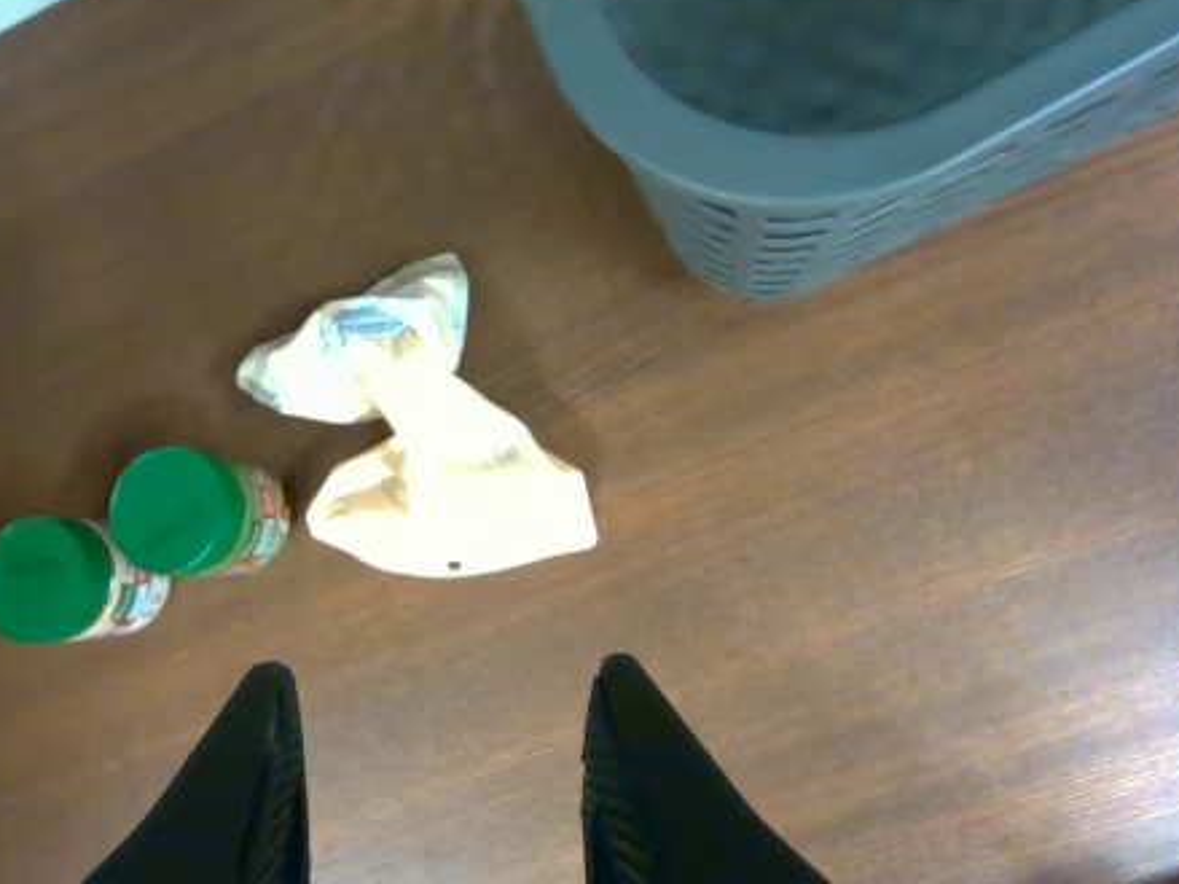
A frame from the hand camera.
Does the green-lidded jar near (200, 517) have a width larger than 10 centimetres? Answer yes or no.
No.
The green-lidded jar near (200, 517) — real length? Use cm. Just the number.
9.4
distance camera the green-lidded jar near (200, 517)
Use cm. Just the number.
44.1
